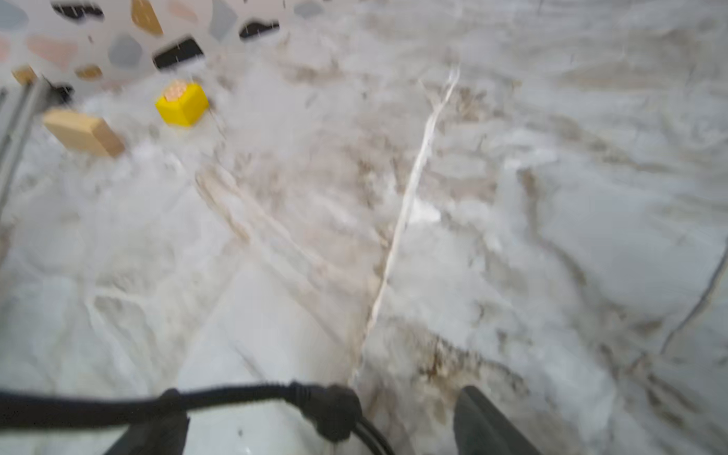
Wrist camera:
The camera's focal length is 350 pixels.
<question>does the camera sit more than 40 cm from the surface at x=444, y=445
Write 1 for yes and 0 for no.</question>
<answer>0</answer>
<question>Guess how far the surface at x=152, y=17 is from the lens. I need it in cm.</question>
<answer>34.7 cm</answer>
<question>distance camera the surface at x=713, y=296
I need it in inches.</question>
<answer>6.8 in</answer>
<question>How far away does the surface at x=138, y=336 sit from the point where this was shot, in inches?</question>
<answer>6.9 in</answer>
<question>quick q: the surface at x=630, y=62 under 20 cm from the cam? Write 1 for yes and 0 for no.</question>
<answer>0</answer>
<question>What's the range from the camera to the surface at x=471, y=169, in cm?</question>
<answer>22.0 cm</answer>
